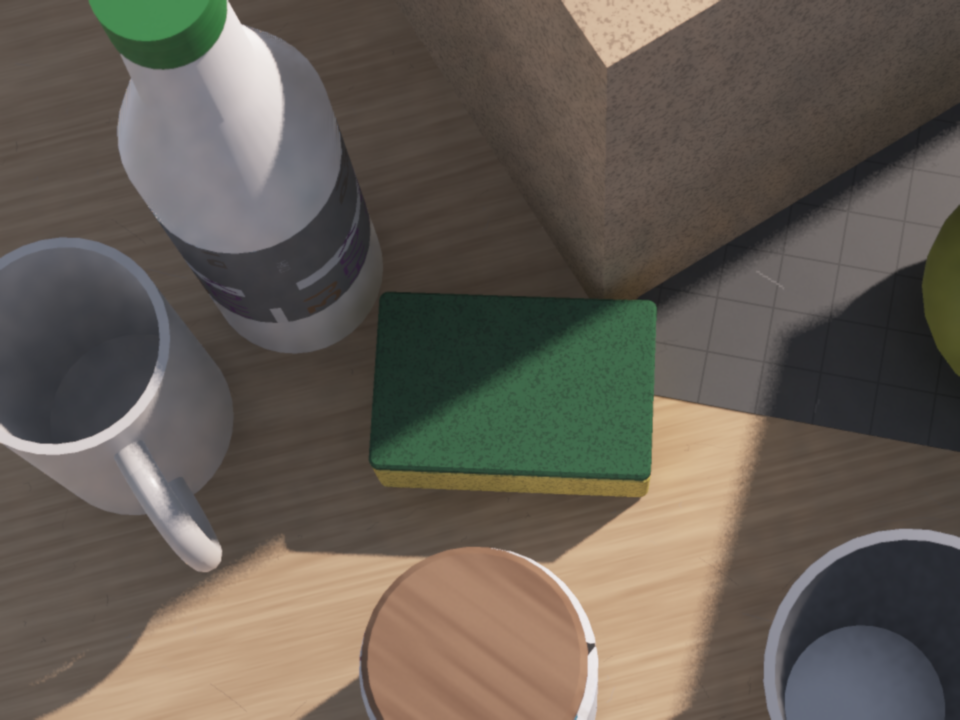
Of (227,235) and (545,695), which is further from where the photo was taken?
(227,235)

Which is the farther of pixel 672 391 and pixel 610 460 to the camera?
pixel 672 391

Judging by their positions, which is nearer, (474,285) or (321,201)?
(321,201)

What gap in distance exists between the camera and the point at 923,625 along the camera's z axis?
1.995 feet

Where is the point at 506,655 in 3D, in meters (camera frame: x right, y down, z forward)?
(0.007, 0.077, 0.507)

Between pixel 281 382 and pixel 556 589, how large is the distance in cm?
18.6

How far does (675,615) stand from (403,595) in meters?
0.15

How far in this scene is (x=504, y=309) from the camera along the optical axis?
24.79 inches

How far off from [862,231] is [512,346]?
0.437 ft

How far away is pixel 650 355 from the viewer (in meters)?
0.62

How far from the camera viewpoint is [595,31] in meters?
0.46

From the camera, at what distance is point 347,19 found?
69.8 centimetres

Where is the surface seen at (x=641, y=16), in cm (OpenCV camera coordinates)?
(3.8, -8.0, 45.5)

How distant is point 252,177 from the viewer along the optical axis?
20.50 inches

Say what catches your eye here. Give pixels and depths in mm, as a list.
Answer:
- sponge (514, 393): 623 mm
- bottle (245, 170): 518 mm

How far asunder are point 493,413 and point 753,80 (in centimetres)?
15.1

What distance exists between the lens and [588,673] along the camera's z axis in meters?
0.52

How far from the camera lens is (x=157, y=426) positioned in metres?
0.58
